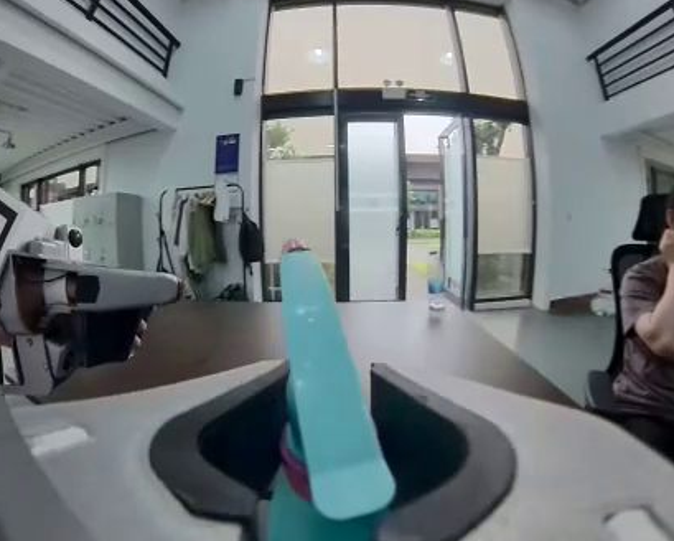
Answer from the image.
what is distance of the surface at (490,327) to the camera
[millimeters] 2412 mm, roughly.
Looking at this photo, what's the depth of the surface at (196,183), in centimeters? Roughly 246.1 cm from the viewpoint.
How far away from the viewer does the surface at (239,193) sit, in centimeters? The surface at (239,193) sits about 229.4 cm away.
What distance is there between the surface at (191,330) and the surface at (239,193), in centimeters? 190.2 cm
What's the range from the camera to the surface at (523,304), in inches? The camera is 111.3 in from the surface at (523,304).
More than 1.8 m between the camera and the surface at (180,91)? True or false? True
